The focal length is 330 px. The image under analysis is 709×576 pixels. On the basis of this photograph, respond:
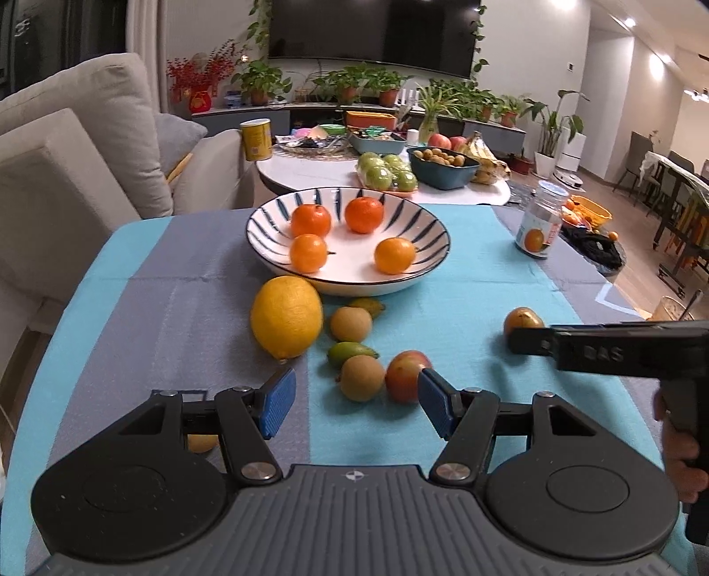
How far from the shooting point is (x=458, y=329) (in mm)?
246

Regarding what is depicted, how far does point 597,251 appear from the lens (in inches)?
31.63

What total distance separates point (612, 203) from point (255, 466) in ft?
13.086

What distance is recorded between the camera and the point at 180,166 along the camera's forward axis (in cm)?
63.4

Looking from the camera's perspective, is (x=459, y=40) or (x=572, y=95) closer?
(x=459, y=40)

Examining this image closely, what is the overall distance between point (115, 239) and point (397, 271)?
0.319 meters

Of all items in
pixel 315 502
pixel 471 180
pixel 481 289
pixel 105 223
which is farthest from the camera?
pixel 471 180

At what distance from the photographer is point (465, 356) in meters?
0.226

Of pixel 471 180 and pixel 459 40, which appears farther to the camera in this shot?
pixel 459 40

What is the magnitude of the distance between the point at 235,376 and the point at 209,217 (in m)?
0.235

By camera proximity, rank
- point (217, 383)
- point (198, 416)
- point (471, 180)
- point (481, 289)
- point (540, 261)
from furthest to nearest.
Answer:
point (471, 180) → point (540, 261) → point (481, 289) → point (217, 383) → point (198, 416)

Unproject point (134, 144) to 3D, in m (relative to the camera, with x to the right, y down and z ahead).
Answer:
(-0.342, -0.236, 0.391)

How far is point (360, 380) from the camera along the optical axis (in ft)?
0.593

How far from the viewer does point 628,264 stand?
5.343 feet

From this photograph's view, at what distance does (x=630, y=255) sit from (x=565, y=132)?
144.0 centimetres

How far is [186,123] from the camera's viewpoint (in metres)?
0.599

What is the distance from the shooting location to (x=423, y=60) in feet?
6.843

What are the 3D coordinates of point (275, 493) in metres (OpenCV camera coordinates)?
(-0.015, 0.036, 0.052)

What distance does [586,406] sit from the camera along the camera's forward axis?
0.628 ft

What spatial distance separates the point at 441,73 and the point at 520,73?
863mm

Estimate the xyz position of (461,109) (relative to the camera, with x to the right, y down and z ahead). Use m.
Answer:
(0.871, -1.521, 2.294)

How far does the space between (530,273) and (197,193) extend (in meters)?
0.639

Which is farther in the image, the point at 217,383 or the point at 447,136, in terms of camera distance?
the point at 447,136
